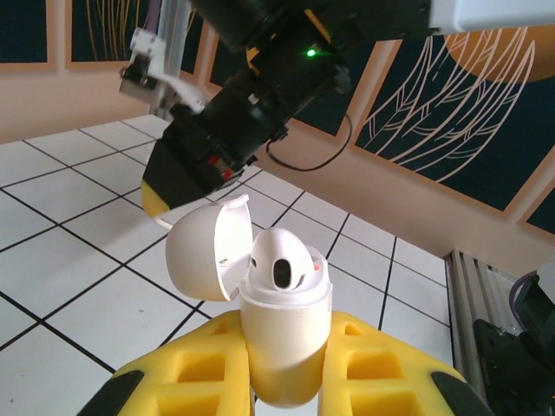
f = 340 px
Estimate the real-world distance between the spot at pixel (348, 45) and the spot at pixel (275, 205). Give it in millimetres. Digits only.
402
Estimate the real-world distance between the spot at pixel (186, 161) and the spot at pixel (394, 155). Give it in millimetres. Digits only.
512
Estimate the real-world distance between the spot at pixel (480, 139) and the spot at pixel (401, 74). Give it in millimetres. Digits only.
185
what is distance of the spot at pixel (480, 139) to the camera
Give it in millimetres. Digits only.
614
Which is nearer to the camera, would you say: the spot at pixel (275, 205) or the spot at pixel (348, 45)?
spot at pixel (348, 45)
Estimate how far from the lens the spot at pixel (127, 33) is. Give it in millimetres. Digits only.
644
